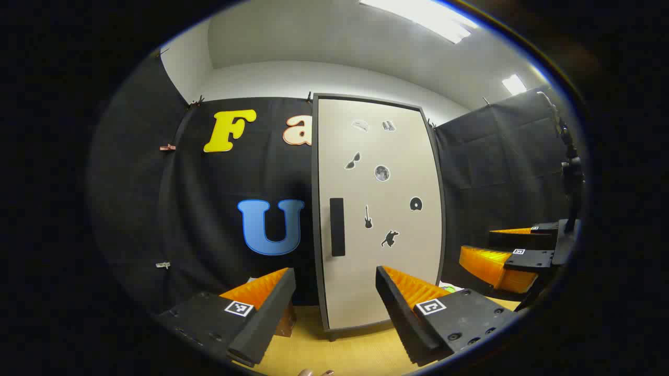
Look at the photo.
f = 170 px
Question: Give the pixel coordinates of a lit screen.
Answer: The camera can't see the lit screen from here.

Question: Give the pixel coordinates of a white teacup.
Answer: I'd need a view that shows the white teacup, and this one doesn't.

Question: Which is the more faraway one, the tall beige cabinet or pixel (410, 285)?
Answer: the tall beige cabinet

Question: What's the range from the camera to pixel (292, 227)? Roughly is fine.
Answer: approximately 800 millimetres

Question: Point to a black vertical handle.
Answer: (336, 226)

